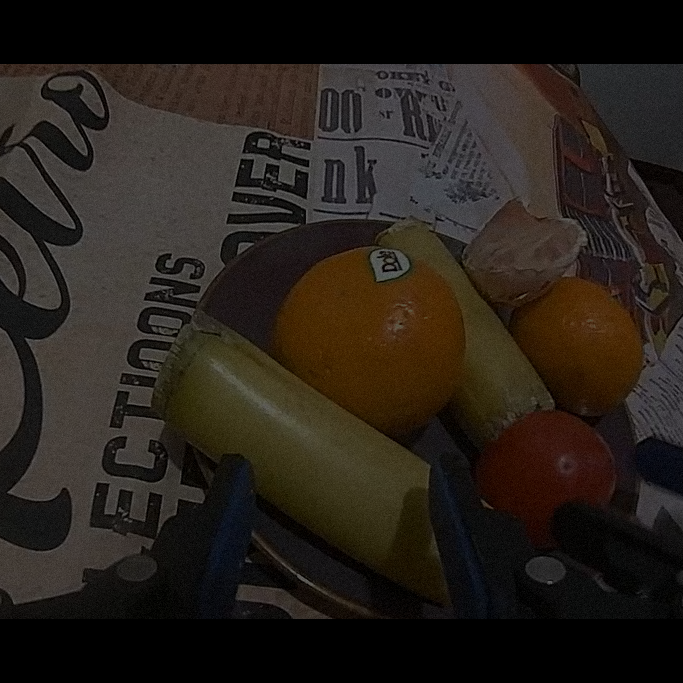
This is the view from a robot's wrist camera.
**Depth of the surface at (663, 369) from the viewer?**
approx. 266 mm

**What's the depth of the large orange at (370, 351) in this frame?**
approx. 160 mm

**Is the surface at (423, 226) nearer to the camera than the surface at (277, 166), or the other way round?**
the surface at (423, 226)

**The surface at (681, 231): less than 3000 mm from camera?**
yes

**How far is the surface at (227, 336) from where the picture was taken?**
approx. 146 mm

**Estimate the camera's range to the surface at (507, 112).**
approx. 373 mm

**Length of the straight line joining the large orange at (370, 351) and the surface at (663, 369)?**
approx. 206 mm

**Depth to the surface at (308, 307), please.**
approx. 168 mm

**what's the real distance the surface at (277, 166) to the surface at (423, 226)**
approx. 105 mm

